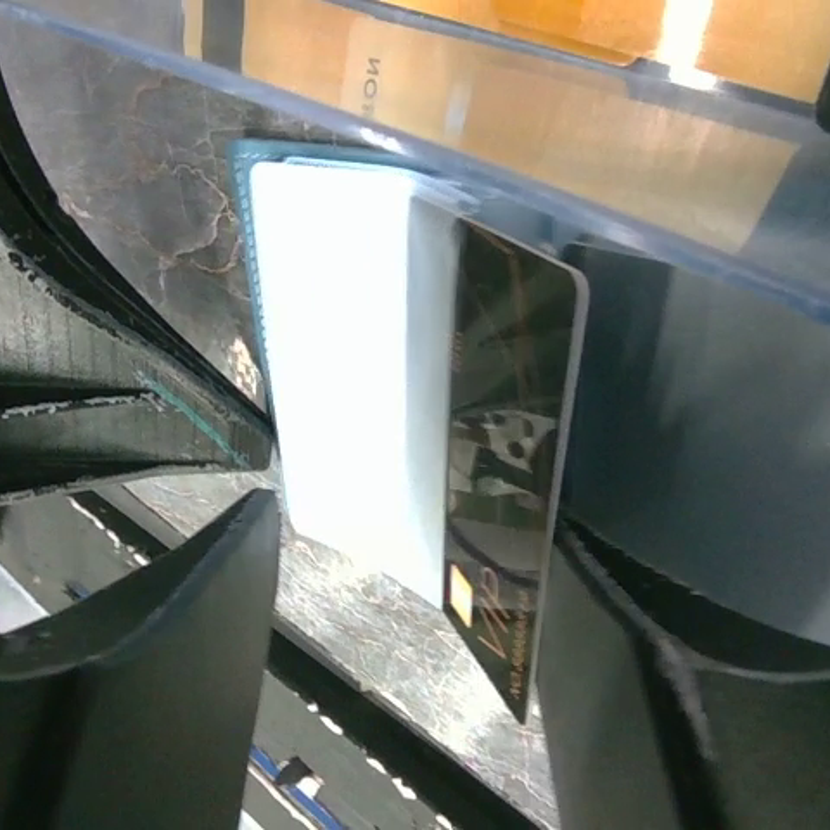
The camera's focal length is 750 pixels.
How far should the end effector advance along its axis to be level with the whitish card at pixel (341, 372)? Close to 31 millimeters.
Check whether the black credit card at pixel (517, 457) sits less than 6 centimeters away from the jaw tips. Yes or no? Yes
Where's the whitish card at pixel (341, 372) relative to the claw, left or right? Going by the photo, left.
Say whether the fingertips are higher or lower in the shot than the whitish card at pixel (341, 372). In the shot, the fingertips appear lower than the whitish card at pixel (341, 372).
